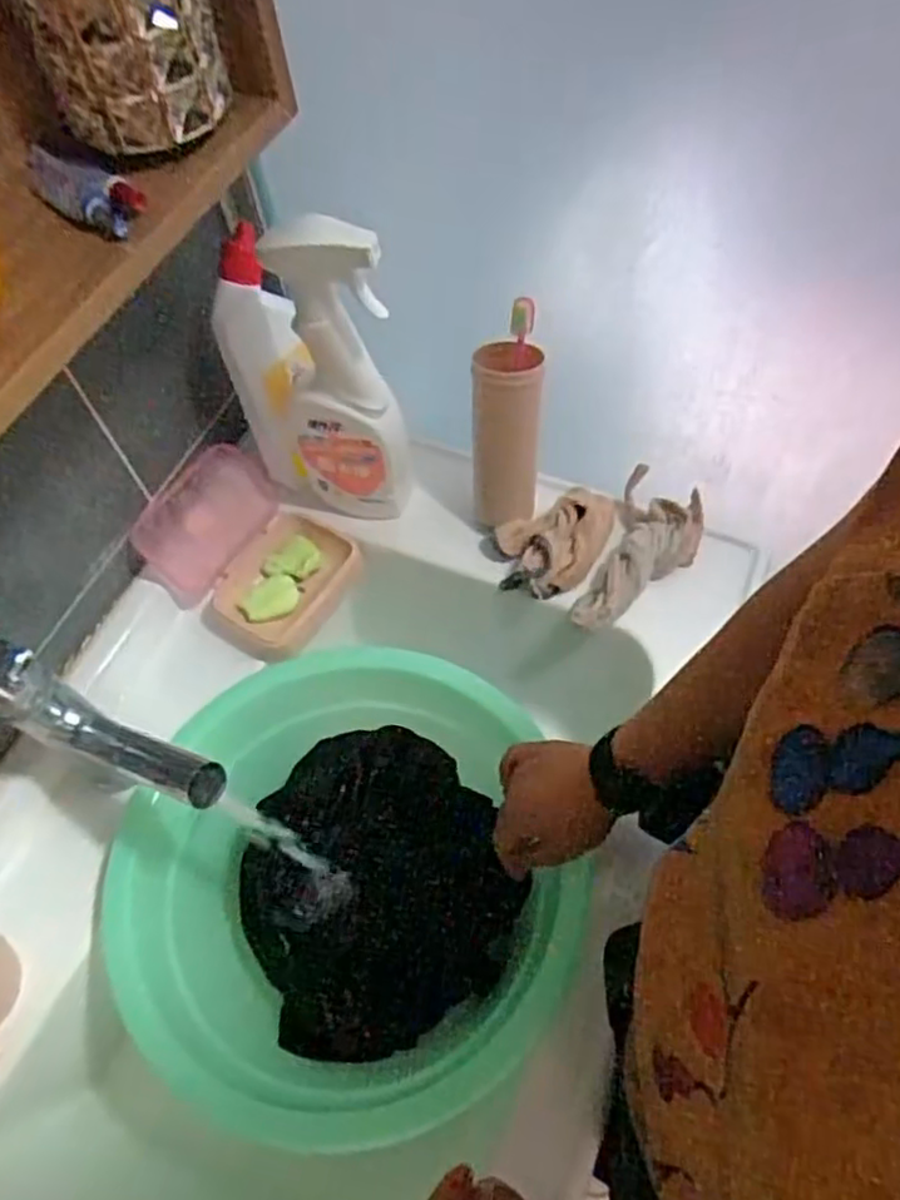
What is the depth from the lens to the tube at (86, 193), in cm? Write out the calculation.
Edge pixels: (28, 161), (142, 213)
True size parallel to the image plane ≈ 6.8 cm
Size in pixels = √((142 − 28)² + (213 − 161)²) = 125 px
Focal length ≈ 800 px
Depth = focal length × true size ÷ size in pixels = 800 × 6.8 ÷ 125 = 43.5 cm
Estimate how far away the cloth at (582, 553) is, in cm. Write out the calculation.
Edge pixels: (500, 589), (698, 489)
True size parallel to the image plane ≈ 19.0 cm
Size in pixels = √((698 − 500)² + (589 − 489)²) = 222 px
Depth = focal length × true size ÷ size in pixels = 800 × 19.0 ÷ 222 = 68.5 cm
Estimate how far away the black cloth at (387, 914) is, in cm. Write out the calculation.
Edge pixels: (385, 725), (383, 1059)
True size parallel to the image plane ≈ 26.9 cm
Size in pixels = √((385 − 383)² + (1059 − 725)²) = 334 px
Depth = focal length × true size ÷ size in pixels = 800 × 26.9 ÷ 334 = 64.4 cm
